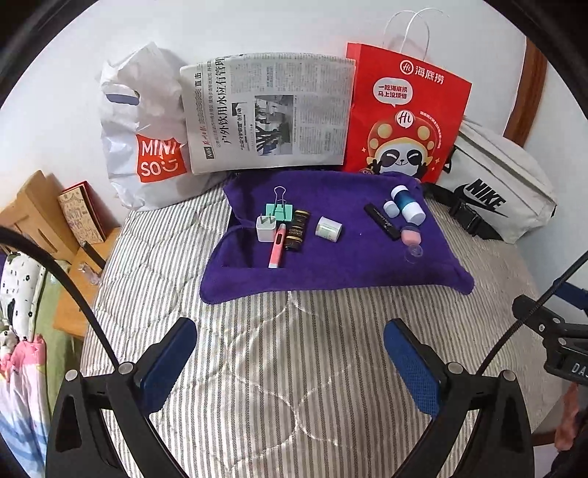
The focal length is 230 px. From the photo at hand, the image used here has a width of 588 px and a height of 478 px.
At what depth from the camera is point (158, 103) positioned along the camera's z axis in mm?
208

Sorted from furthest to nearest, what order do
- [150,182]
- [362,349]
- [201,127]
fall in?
[150,182] → [201,127] → [362,349]

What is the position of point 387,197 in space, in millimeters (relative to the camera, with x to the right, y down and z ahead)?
(184, -109, 388)

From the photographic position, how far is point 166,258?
0.32 metres

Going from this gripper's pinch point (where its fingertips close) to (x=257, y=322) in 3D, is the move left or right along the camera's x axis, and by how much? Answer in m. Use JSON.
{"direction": "left", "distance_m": 0.038}

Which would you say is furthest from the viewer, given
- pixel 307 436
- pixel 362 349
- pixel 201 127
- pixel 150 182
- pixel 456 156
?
pixel 456 156

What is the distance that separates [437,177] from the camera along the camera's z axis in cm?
39.9

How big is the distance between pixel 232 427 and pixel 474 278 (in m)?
0.42

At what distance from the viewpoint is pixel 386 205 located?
14.09 inches

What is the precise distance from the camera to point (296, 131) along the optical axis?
0.33 m

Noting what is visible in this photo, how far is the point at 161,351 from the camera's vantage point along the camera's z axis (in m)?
0.07

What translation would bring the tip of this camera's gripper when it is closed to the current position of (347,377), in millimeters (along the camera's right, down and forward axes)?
(65, 103, 90)

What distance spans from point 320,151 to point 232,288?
0.26 metres

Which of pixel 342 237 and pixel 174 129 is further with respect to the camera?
pixel 342 237

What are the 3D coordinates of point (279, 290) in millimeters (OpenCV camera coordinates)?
(-14, 45, 286)

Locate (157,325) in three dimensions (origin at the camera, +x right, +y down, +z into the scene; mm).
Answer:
(-176, 94, 253)

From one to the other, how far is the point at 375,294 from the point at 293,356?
133mm

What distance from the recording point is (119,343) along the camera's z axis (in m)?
0.23

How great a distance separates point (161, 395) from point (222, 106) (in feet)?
1.19

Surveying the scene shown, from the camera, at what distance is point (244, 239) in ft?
1.03

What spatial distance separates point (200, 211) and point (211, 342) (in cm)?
23.5

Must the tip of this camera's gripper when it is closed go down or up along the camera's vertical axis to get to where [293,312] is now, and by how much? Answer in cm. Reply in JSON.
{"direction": "down", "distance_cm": 3.5}

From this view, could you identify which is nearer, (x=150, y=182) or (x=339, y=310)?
(x=339, y=310)

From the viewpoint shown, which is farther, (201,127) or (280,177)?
(280,177)

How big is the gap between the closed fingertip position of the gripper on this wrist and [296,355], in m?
0.13

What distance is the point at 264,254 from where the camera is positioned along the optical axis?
0.32m

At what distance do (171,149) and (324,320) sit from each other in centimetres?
31.6
